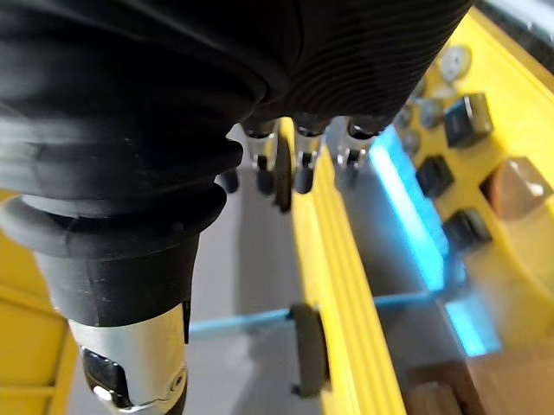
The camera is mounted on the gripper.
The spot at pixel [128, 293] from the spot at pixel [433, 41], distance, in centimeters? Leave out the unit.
10.0
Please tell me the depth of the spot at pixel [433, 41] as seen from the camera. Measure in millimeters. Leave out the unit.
66
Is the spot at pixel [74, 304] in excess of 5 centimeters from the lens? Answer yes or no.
yes
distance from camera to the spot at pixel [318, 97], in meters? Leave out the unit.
0.076
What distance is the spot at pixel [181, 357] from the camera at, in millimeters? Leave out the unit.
89
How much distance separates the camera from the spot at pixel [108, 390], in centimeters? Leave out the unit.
8.2
